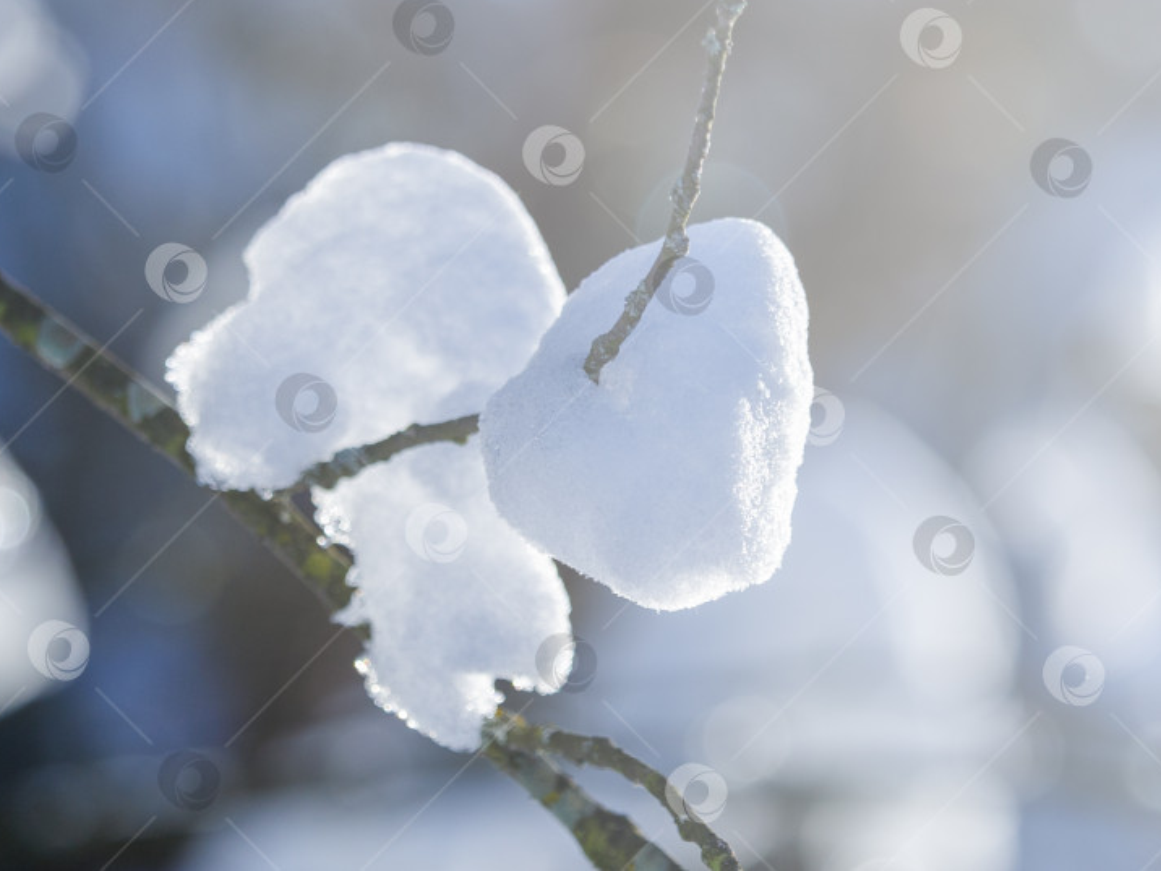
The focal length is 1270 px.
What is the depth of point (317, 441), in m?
0.23
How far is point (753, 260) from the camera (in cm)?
20.4
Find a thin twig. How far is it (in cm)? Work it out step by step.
Location: (386, 450)
Endpoints: (289, 489), (477, 419)
Apparent size = sqrt((477 - 289)^2 + (489 - 419)^2) = 201 px
True size: about 3.5 cm
Depth = focal length * true size / apparent size = 1270 * 3.5 / 201 = 22.1 cm
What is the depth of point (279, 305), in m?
0.24
